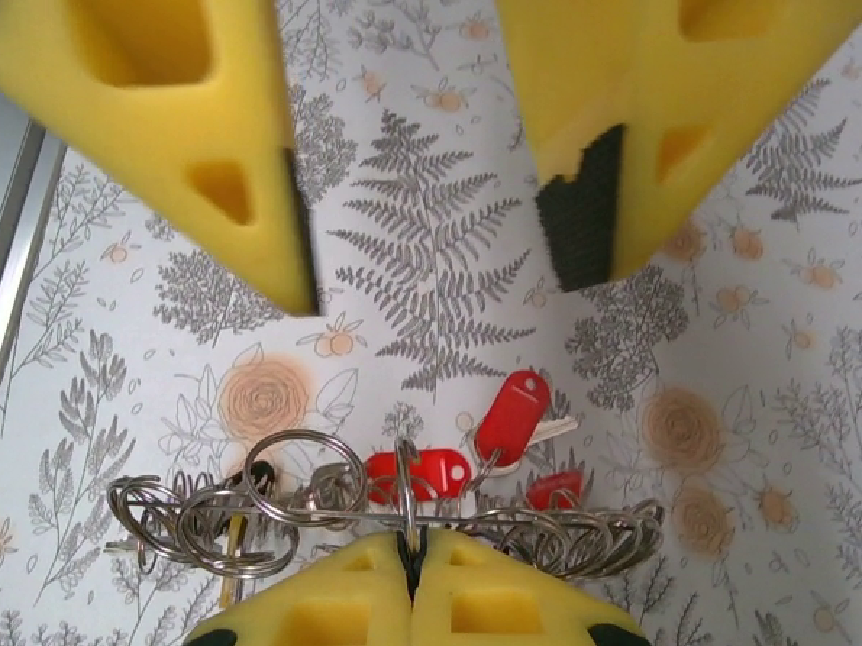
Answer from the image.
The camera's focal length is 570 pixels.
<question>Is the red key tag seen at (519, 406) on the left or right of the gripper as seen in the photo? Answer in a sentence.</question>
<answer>With the gripper as reference, the red key tag seen at (519, 406) sits to the right.</answer>
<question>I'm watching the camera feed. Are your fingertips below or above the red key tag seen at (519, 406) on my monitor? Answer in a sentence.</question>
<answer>In the picture, the fingertips are below the red key tag seen at (519, 406).</answer>
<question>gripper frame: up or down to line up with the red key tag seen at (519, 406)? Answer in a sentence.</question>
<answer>In the gripper frame, pointing straight at the red key tag seen at (519, 406) requires the gripper to move down.</answer>
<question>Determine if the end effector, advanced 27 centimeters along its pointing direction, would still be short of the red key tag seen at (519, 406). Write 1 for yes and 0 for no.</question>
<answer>0</answer>
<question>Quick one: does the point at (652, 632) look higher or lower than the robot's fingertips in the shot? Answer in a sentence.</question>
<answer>The point at (652, 632) is lower in the shot.</answer>
